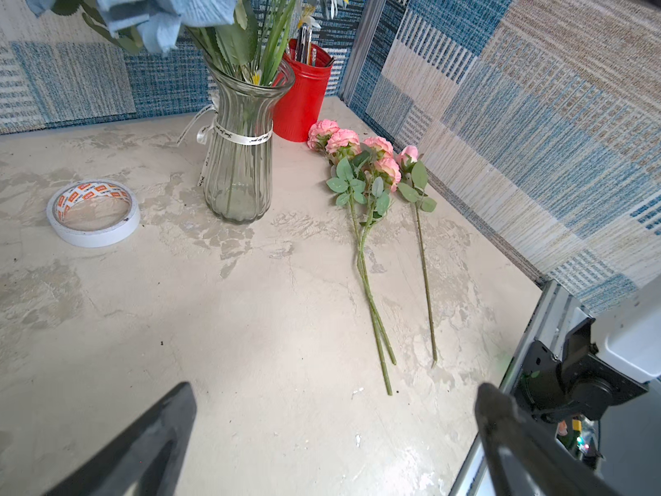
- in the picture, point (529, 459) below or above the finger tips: below
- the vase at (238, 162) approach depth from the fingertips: 30.5 centimetres
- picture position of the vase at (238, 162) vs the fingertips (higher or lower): higher
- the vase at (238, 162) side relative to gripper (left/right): left
